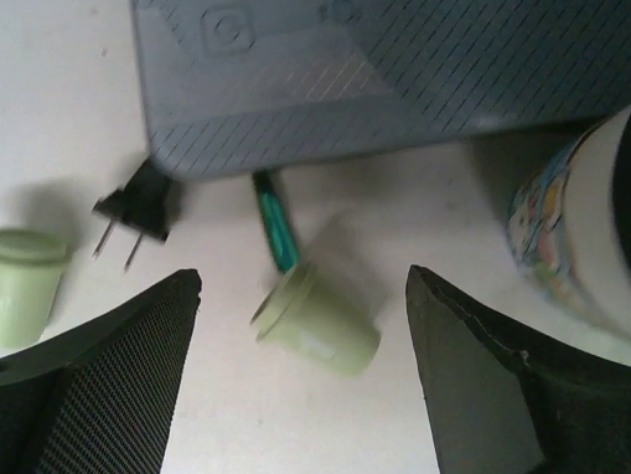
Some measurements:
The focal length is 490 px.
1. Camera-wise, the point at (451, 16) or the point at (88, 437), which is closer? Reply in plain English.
The point at (88, 437), it seems.
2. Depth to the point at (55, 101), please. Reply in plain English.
8.3 inches.
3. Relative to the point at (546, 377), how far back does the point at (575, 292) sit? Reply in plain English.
Roughly 3.2 inches farther from the camera.
